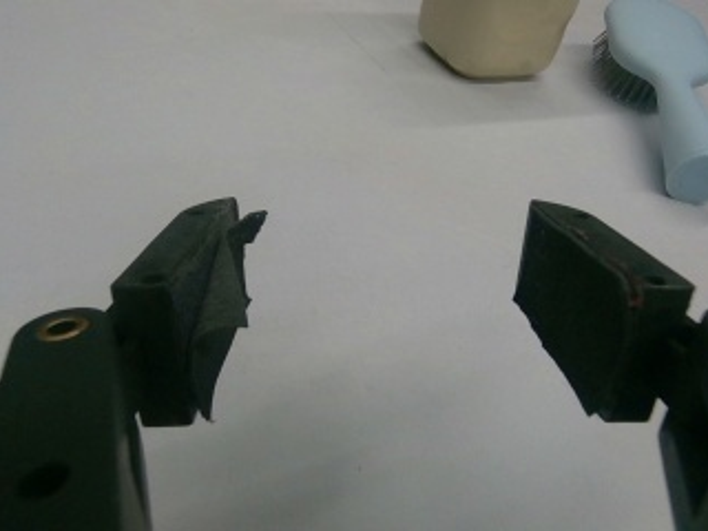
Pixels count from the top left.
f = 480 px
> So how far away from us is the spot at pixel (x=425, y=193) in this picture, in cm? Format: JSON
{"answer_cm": 22}
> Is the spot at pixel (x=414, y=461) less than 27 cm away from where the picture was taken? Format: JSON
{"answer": true}
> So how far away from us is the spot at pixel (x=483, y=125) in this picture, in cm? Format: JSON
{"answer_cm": 28}
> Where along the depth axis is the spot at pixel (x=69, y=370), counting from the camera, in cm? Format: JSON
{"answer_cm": 6}
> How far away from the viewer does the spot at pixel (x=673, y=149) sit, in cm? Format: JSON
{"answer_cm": 25}
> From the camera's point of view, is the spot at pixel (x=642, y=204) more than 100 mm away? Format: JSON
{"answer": true}
